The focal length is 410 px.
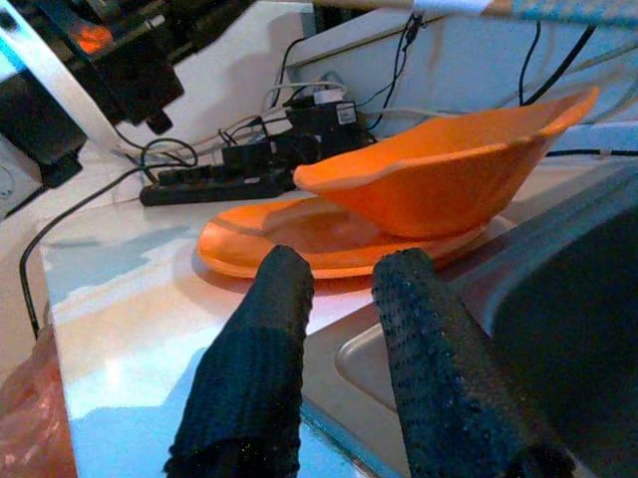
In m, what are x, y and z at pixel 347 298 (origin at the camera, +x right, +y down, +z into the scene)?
(0.017, 0.035, 0.216)

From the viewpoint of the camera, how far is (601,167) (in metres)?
0.40

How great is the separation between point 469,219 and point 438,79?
16.81 inches

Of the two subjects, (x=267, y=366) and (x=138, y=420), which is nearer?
(x=267, y=366)

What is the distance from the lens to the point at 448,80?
584 mm

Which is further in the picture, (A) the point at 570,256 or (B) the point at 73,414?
(A) the point at 570,256

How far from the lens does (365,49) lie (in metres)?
0.72

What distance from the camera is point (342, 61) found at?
78.1 centimetres

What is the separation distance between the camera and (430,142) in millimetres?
358

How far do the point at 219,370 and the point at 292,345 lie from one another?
13 millimetres

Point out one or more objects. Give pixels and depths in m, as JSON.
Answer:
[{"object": "power strip", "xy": [200, 183], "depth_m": 0.616}]

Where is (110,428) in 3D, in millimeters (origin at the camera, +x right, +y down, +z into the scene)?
(-80, 77, 156)

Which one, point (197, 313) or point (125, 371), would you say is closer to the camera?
point (125, 371)

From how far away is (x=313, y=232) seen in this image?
34.0cm

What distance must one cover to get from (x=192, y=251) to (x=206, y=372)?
12.29 inches

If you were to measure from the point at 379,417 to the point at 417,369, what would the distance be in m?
0.07

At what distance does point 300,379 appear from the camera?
2.72 inches

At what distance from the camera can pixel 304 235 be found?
0.34m
